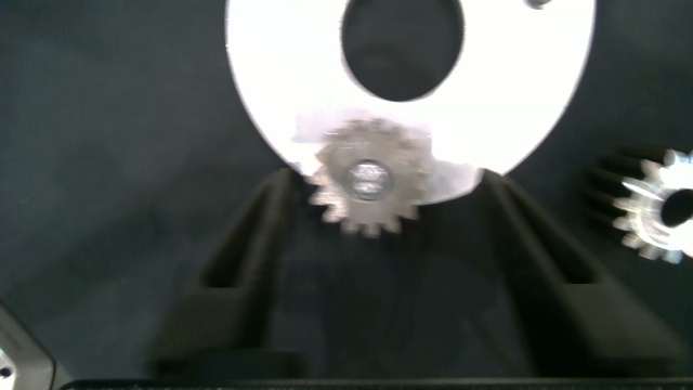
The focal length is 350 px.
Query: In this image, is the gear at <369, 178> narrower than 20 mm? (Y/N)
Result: N
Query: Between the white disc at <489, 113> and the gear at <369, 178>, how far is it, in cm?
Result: 6 cm
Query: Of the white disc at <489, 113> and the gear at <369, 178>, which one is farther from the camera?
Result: the white disc
